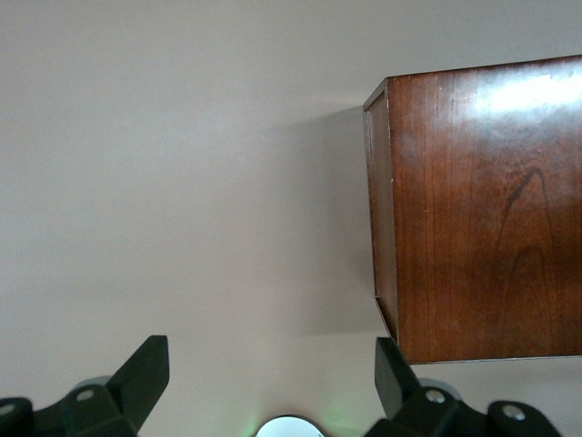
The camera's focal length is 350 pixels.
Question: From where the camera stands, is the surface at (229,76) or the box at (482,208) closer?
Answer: The box at (482,208)

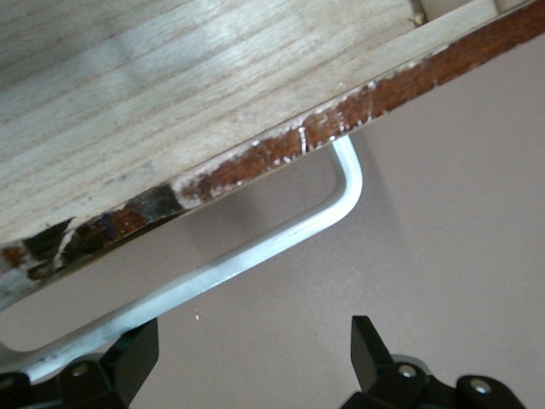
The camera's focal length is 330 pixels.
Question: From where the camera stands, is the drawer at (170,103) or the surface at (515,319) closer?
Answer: The drawer at (170,103)

